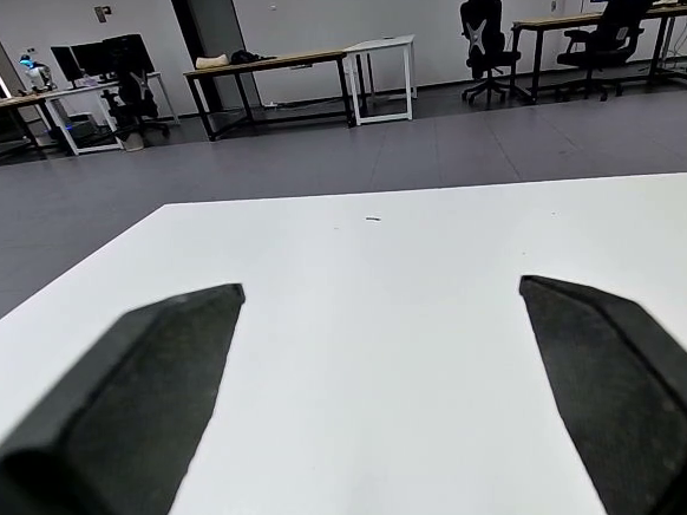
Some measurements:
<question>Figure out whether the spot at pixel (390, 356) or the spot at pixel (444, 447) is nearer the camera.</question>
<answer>spot at pixel (444, 447)</answer>
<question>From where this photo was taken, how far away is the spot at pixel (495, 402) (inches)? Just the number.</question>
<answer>7.7</answer>
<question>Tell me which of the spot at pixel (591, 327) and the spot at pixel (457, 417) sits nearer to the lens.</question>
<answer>spot at pixel (591, 327)</answer>
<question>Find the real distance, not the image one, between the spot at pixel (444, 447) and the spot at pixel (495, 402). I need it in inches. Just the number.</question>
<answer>1.6</answer>
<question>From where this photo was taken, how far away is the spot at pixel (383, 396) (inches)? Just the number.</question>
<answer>8.3</answer>
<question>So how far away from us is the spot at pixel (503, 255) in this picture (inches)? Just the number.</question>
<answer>12.4</answer>
